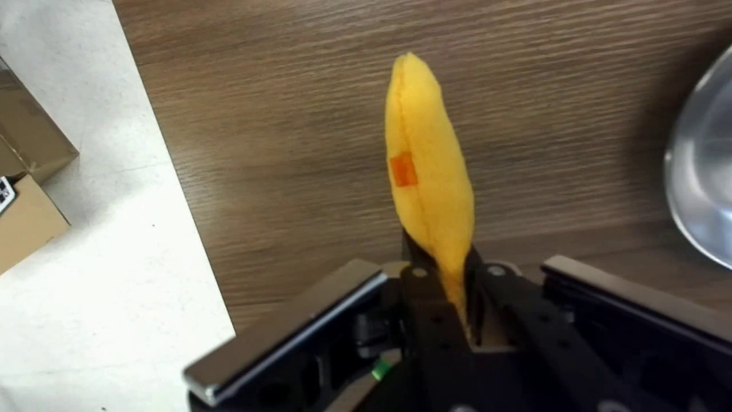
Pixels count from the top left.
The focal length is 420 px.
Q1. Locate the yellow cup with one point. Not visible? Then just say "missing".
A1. missing

Q2. From the camera, how far is the carrot? Measure in metres. Not visible? Then just say "missing".
A2. 0.147 metres

